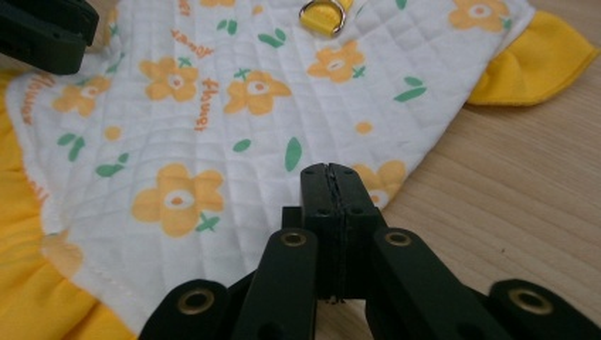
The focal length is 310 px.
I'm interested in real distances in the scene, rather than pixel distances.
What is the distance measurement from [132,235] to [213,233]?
2.5cm

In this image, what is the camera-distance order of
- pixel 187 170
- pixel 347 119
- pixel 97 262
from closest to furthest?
pixel 97 262 < pixel 187 170 < pixel 347 119

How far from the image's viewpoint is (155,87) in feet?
0.486

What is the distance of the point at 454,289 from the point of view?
0.054 metres

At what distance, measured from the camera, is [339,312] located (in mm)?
98

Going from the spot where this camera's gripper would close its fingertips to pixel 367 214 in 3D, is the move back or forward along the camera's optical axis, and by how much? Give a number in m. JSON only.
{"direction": "back", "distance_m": 0.038}

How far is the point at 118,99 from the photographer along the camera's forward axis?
0.472 feet

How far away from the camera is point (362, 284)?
0.077 m

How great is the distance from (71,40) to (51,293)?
121 mm

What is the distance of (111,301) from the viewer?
8.7cm

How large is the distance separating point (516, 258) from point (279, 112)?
10.3 centimetres

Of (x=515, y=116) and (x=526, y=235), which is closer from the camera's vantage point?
(x=526, y=235)

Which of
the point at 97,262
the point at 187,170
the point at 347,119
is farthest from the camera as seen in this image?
the point at 347,119

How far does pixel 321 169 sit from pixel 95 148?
0.100 metres

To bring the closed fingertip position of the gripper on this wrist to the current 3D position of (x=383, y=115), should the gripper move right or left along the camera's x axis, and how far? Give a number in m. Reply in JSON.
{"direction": "right", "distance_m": 0.027}

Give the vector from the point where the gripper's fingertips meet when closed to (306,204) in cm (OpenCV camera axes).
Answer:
(-0.7, 0.2, -3.4)

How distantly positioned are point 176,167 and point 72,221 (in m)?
0.039

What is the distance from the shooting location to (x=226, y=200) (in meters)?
0.108

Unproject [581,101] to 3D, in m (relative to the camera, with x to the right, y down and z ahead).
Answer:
(0.128, -0.031, 0.139)

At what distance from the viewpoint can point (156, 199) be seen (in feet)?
0.342

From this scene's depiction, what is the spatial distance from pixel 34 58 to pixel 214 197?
123mm

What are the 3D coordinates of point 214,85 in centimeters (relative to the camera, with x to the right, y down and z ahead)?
(-4.0, -4.0, 14.6)

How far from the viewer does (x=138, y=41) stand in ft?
0.522

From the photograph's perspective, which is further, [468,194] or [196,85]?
[196,85]

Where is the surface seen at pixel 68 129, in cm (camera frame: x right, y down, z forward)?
(-10.5, -1.8, 13.9)

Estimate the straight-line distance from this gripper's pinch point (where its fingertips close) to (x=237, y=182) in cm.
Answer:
3.2

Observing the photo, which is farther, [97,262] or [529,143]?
[529,143]
